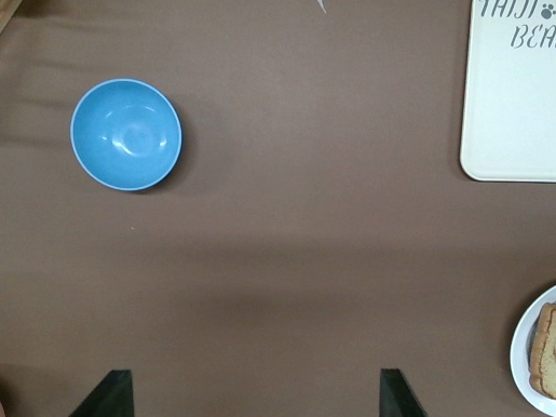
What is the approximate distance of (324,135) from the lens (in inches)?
22.37

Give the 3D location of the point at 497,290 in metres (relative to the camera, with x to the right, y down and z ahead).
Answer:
(0.319, 0.119, 0.597)

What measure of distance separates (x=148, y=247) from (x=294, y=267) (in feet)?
0.67

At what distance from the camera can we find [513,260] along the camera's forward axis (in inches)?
23.33

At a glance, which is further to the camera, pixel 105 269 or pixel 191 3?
pixel 105 269

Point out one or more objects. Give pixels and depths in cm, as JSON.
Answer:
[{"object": "blue bowl", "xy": [125, 135], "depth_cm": 55.0}]

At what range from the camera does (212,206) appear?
1.892ft

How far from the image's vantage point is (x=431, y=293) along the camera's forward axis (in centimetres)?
59.6

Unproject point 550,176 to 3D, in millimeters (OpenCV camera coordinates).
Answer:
(382, -45, 578)

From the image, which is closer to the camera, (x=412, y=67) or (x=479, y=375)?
(x=412, y=67)

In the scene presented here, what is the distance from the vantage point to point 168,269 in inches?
23.07

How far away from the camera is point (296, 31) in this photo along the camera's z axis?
21.74 inches

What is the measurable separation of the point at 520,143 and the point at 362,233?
0.25 m

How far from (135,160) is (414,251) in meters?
0.40

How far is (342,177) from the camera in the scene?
0.57 m

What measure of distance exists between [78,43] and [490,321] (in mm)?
689

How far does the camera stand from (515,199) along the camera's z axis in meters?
0.58
